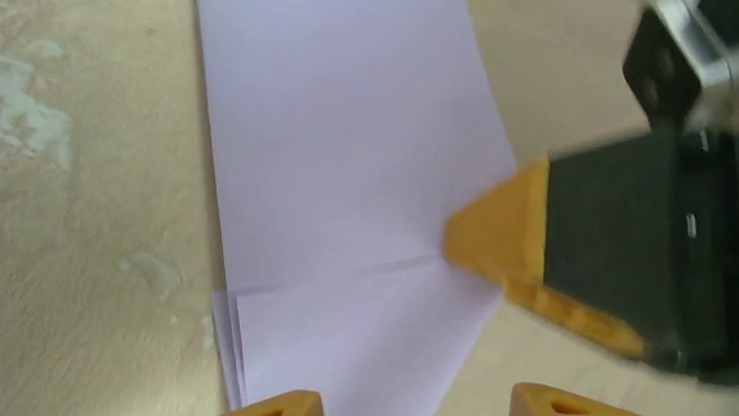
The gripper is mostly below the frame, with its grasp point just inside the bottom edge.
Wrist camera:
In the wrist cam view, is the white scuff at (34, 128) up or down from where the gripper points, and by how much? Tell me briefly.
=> 4.1 cm up in the tool frame.
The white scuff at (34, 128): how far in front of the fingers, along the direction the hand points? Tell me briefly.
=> Roughly 4.1 cm.
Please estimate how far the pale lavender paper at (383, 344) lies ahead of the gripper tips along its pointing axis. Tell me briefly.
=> Still 6.6 cm.
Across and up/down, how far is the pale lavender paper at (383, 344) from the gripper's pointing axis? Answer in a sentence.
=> Go 1.0 cm left and 3.9 cm down.
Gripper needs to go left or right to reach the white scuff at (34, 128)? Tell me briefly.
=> Looks like left.
